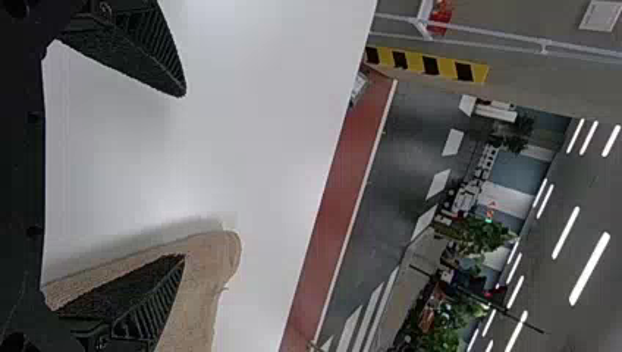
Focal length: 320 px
depth from camera for the spot at [251, 56]
Measure in cm. Reply in plain English.
Answer:
30.3 centimetres, roughly.
Find the distance between the spot at [270, 225] and the camera. Measure in cm. Reply in plain English.
Answer:
Close to 42.5 centimetres.
Find the distance between the spot at [568, 110] and the camera. Measure in cm. Reply in plain English.
Answer:
189.2 centimetres.
Work out how far the spot at [295, 245] is from the camera's viewpoint. Measure in cm. Reply in plain English.
Answer:
The camera is 50.5 centimetres from the spot at [295, 245].
Distance of the spot at [187, 143] from the lens? Measure in cm. Reply in plain English.
Answer:
Maybe 27.5 centimetres.
How far is the spot at [286, 131] from where the picture was taken? Measure in cm. Reply in plain English.
Answer:
38.5 centimetres, roughly.
